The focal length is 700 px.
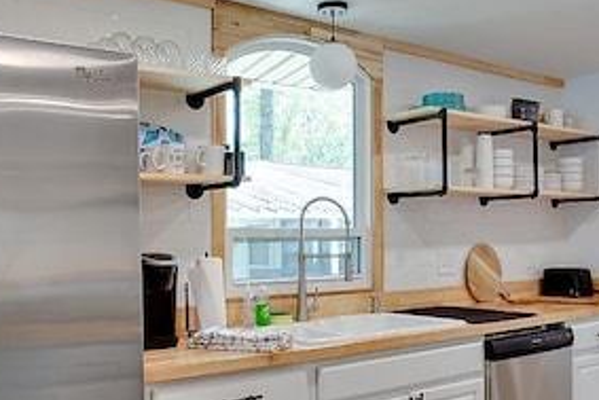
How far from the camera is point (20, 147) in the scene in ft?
5.37

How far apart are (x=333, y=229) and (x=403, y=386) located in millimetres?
965

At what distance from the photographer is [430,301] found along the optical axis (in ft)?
12.0

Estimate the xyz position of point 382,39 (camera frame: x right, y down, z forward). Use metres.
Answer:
(0.40, -0.78, 3.52)

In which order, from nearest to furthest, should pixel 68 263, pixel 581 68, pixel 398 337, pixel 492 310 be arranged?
1. pixel 68 263
2. pixel 398 337
3. pixel 492 310
4. pixel 581 68

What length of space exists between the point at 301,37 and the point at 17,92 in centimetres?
176

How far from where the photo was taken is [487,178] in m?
3.74

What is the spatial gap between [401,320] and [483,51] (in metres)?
1.58

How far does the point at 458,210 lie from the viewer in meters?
3.88

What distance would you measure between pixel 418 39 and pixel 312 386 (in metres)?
1.96

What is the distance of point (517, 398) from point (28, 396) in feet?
7.04

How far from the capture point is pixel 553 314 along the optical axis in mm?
3317

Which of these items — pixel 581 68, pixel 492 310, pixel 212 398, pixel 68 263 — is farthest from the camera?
pixel 581 68

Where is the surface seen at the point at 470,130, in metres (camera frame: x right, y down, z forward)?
(0.95, -0.38, 3.98)

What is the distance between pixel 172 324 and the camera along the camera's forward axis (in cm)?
233

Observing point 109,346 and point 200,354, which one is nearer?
point 109,346

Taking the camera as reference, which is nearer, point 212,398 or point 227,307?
point 212,398

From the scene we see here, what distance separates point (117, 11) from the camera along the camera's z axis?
265 centimetres

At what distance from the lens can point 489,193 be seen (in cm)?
368

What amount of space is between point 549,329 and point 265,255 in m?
1.35

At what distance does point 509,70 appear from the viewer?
4209mm

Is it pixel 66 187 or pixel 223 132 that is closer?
pixel 66 187

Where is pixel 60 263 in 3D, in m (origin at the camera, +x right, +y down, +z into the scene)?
(-0.58, 0.16, 1.66)
